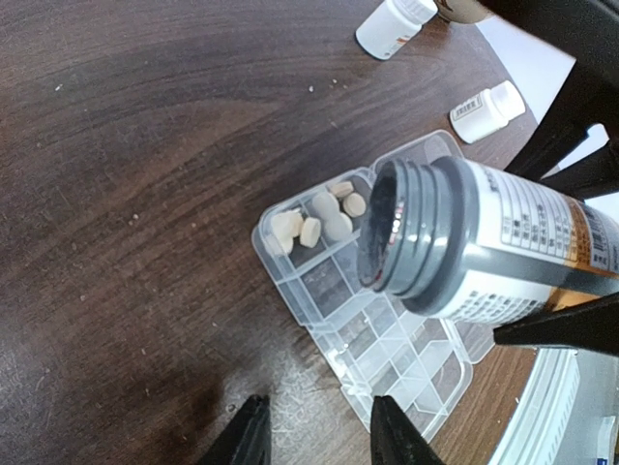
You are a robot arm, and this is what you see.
Measure the straight-line distance from the spot at pixel [551, 303] to the spot at pixel [58, 374]. Answer in m. Answer in a sentence. -> In the real scene, the spot at pixel [551, 303] and the spot at pixel [58, 374] are separated by 0.160 metres, point to point.
Identify whichever of the spot at pixel [171, 26] and the spot at pixel [551, 303] lies farther from the camera. Answer in a sentence. -> Ranking the spot at pixel [171, 26] and the spot at pixel [551, 303] by depth, the farther comes out as the spot at pixel [171, 26].
Need to know if the spot at pixel [459, 25] is further from the camera than the spot at pixel [81, 436]. Write 1 for yes and 0 for no. -> 1
please estimate depth for the spot at pixel [140, 114]
Answer in m. Answer in a sentence. -> The camera depth at the spot at pixel [140, 114] is 0.116 metres.
